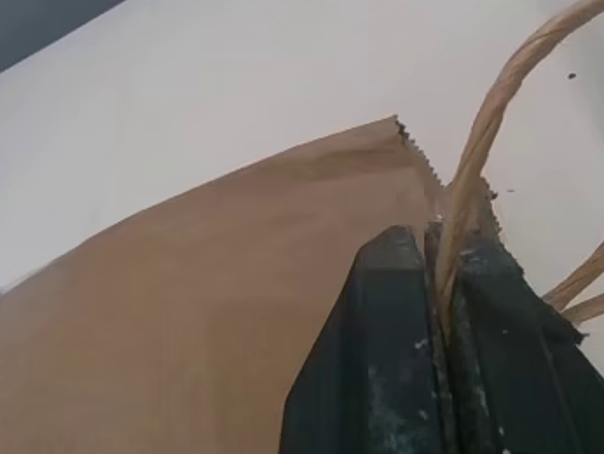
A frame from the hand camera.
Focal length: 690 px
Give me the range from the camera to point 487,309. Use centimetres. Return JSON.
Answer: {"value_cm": 7.1}
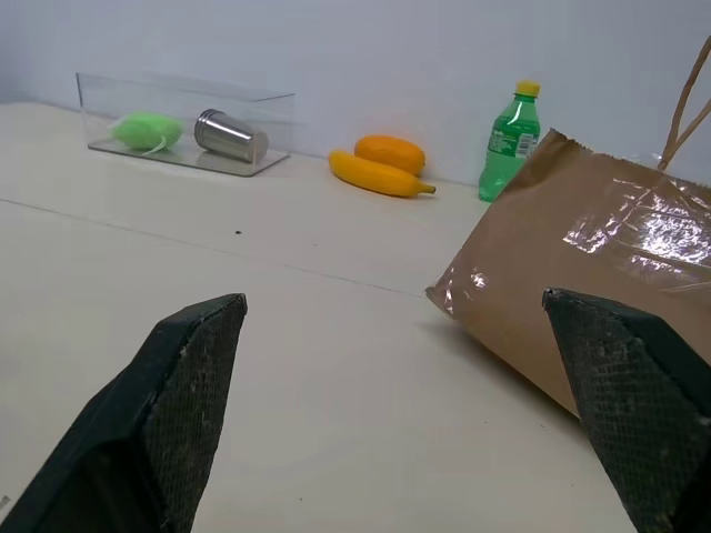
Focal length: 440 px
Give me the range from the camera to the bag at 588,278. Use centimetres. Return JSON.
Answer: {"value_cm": 23.2}
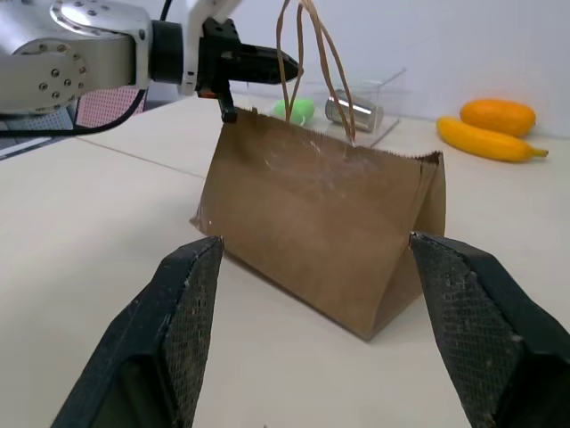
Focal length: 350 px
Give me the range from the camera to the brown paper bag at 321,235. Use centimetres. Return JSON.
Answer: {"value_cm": 27.2}
